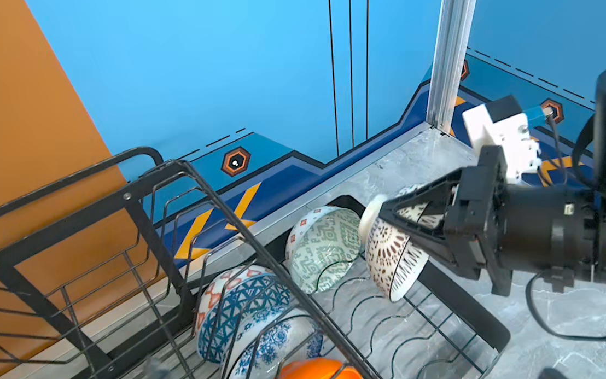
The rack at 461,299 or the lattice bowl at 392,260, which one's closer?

The lattice bowl.

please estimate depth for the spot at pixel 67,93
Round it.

41 centimeters.

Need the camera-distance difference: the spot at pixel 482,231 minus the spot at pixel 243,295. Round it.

-19 centimeters.

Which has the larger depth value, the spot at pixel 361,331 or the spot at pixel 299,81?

The spot at pixel 299,81.

